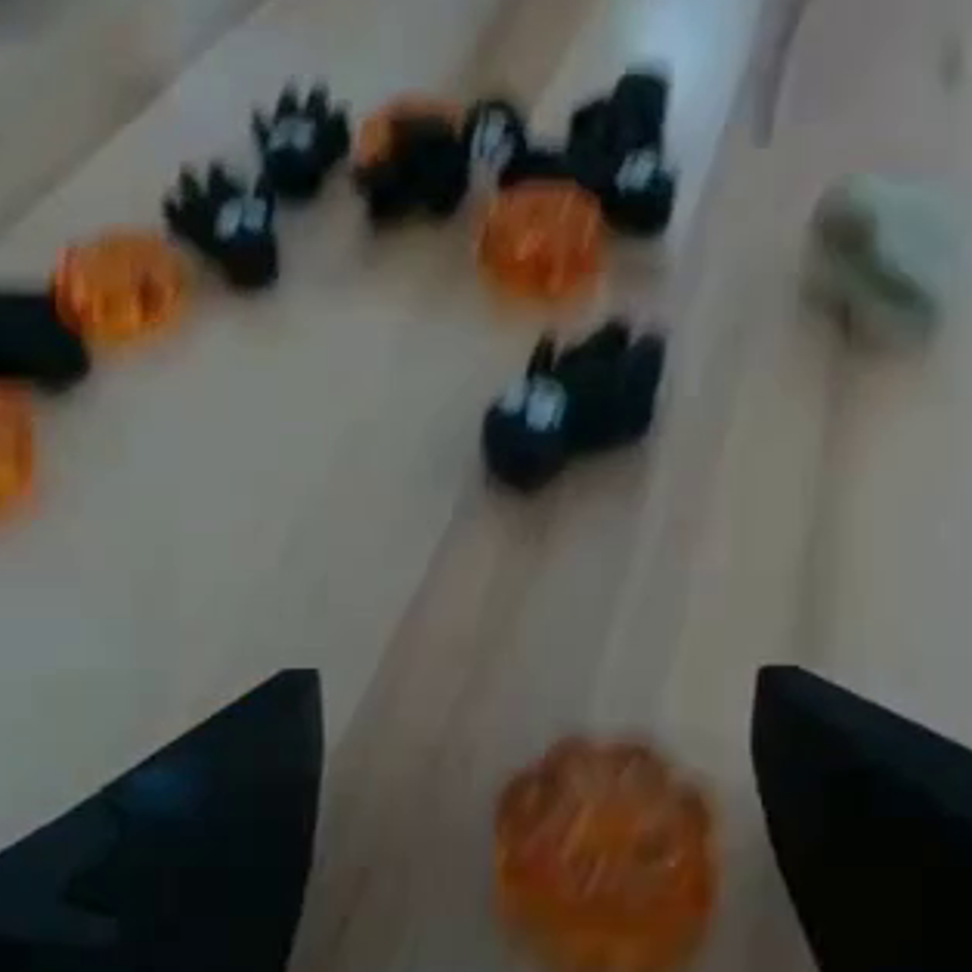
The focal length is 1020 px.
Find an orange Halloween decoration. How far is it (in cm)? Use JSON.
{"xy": [602, 824], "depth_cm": 11.2}
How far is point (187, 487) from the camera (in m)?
0.154
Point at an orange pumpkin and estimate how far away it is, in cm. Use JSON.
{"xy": [122, 273], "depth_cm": 18.4}
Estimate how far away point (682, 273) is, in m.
0.188
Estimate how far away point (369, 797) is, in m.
0.118
